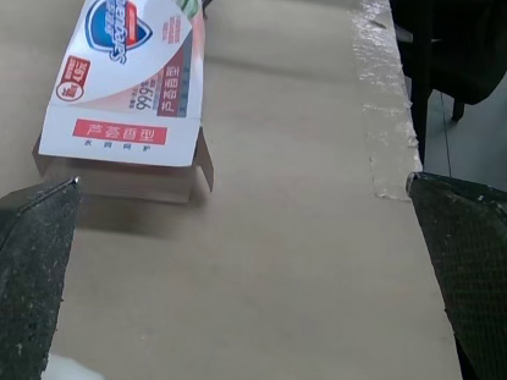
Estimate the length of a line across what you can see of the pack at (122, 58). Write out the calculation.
Actual size ≈ 5.7 cm
Edges: (66, 51), (203, 70)
Size in pixels = sqrt((203 - 66)^2 + (70 - 51)^2) = 138 px
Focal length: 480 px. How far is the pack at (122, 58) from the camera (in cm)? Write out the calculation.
Depth = focal length * actual size / size in pixels = 480 * 5.7 / 138 = 19.8 cm
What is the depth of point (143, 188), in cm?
18.3
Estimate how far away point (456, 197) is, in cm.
8.3
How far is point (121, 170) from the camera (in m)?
0.177
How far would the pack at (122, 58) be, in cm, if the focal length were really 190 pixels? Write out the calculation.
Depth = focal length * actual size / size in pixels = 190 * 5.7 / 138 = 7.8 cm
